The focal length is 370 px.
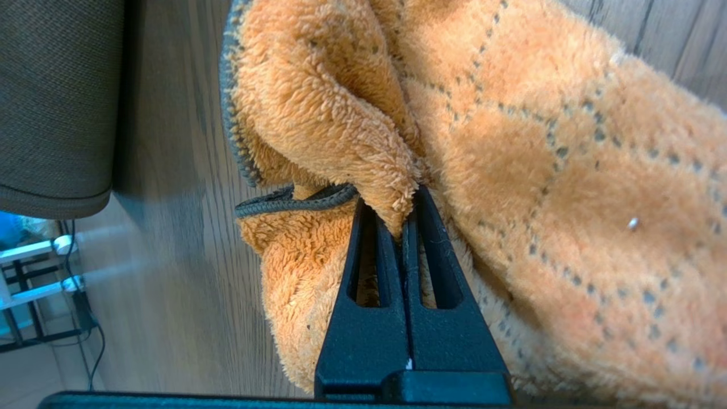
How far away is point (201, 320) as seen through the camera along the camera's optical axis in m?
0.292

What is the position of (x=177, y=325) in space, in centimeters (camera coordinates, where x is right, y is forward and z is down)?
(-17.0, 33.5, 11.3)

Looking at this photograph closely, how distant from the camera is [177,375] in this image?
0.375 m

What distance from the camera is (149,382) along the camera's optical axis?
0.480 meters

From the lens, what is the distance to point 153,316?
1.241ft

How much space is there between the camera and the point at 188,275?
0.288 m

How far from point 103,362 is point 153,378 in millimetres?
388

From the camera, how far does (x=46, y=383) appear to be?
173.2 cm

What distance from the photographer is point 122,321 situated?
489 millimetres

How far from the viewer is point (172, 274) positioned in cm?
31.2

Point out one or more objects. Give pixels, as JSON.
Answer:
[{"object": "cloth", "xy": [510, 170]}]

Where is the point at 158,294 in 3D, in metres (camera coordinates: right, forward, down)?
(-0.196, 0.348, 0.087)
